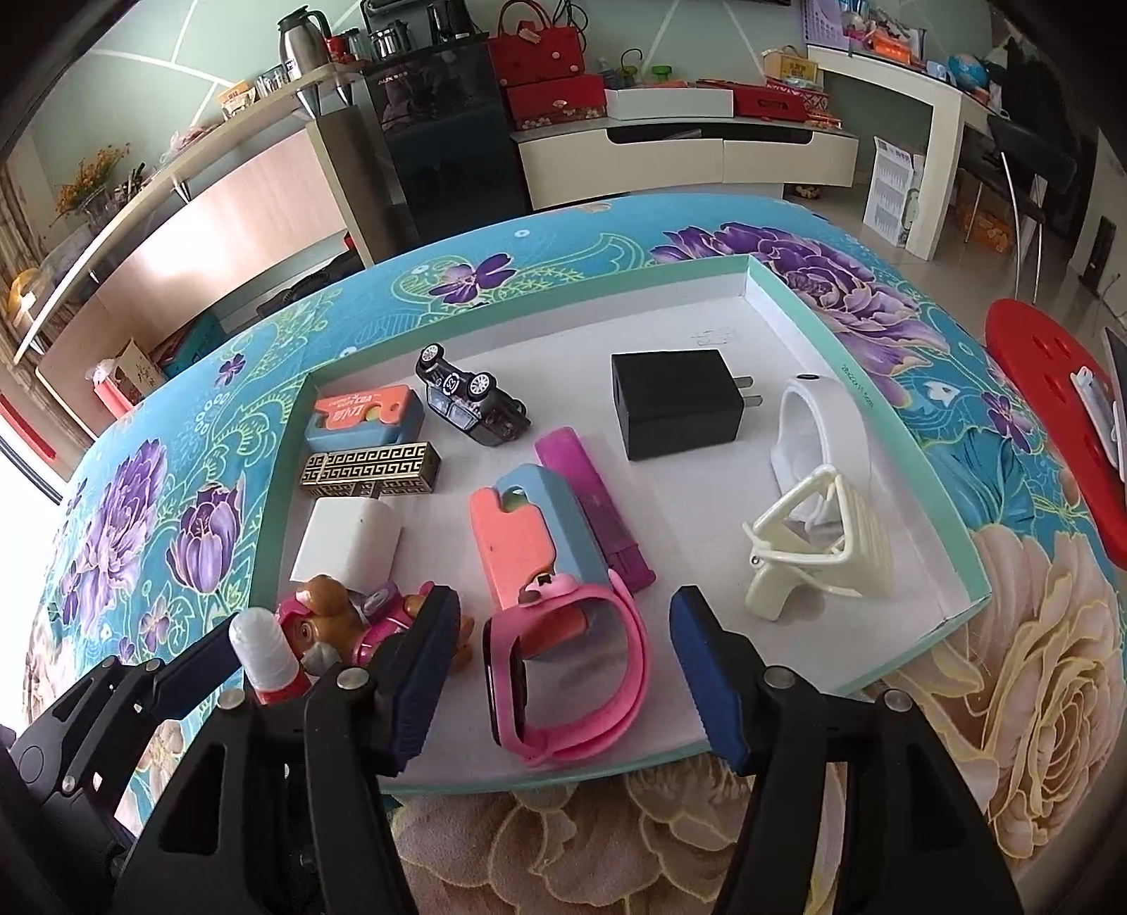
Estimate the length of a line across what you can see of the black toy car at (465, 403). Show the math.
Real size ≈ 2.9 cm
Endpoints: (451, 424), (487, 372)
Size in pixels = sqrt((487 - 451)^2 + (424 - 372)^2) = 63 px
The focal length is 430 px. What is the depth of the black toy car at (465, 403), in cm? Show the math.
Distance = focal length * real size / size in pixels = 430 * 2.9 / 63 = 19.8 cm
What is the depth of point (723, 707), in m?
0.07
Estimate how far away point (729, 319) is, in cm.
23.0
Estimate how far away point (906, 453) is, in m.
0.14
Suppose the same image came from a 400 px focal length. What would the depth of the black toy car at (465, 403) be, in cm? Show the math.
Distance = focal length * real size / size in pixels = 400 * 2.9 / 63 = 18.4 cm
